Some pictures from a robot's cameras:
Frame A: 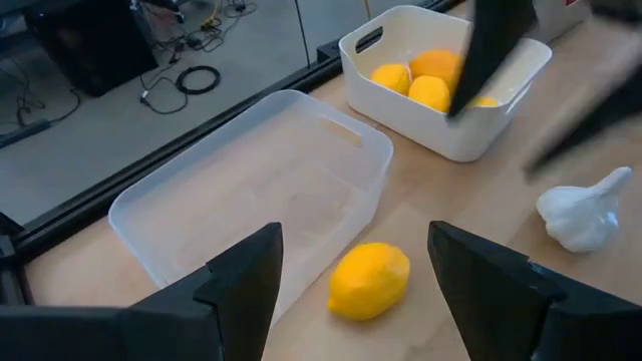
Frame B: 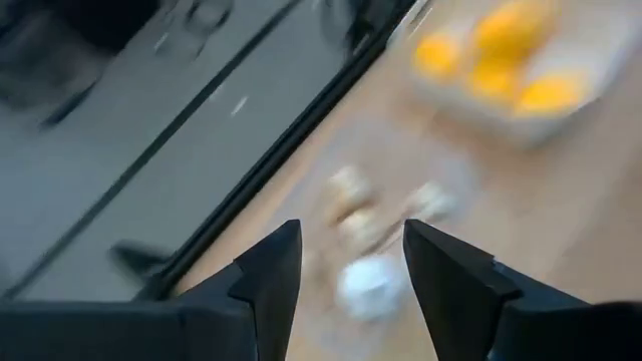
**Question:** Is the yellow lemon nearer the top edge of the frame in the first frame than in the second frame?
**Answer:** no

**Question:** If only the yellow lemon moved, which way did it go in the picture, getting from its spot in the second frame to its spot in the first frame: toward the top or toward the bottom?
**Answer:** toward the bottom

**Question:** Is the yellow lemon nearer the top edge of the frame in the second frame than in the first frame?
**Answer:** yes

